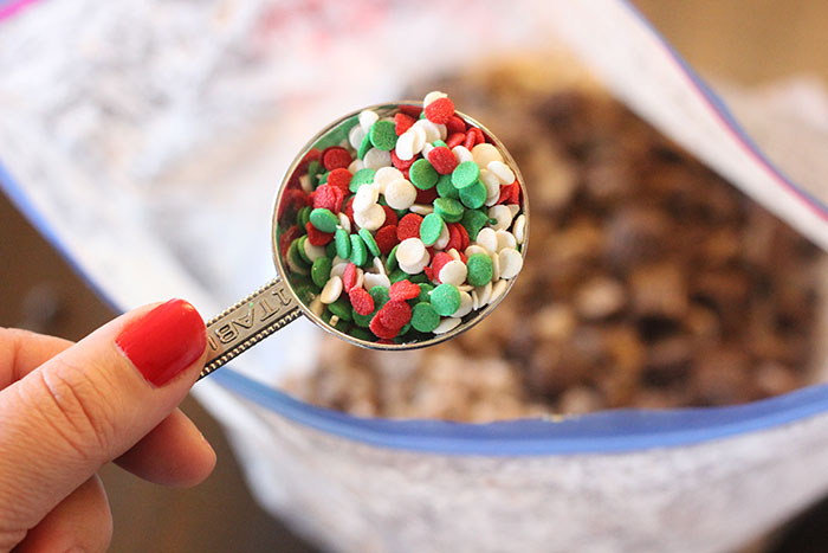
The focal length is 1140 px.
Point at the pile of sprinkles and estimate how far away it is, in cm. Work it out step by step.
Pixel: (405, 224)
Endpoints: (310, 307), (495, 146)
Size in the image = √((495 − 310)² + (307 − 146)²) = 245 px
Real size ≈ 4.4 cm
Distance from the camera = focal length × real size / size in the image = 1140 × 4.4 / 245 = 20.5 cm
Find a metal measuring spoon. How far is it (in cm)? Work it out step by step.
Pixel: (282, 288)
Endpoints: (201, 371), (495, 136)
Size in the image = √((495 − 201)² + (371 − 136)²) = 376 px
Real size ≈ 6.5 cm
Distance from the camera = focal length × real size / size in the image = 1140 × 6.5 / 376 = 19.7 cm
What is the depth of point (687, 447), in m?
0.235
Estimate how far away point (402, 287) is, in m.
0.198
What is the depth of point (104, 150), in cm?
28.7
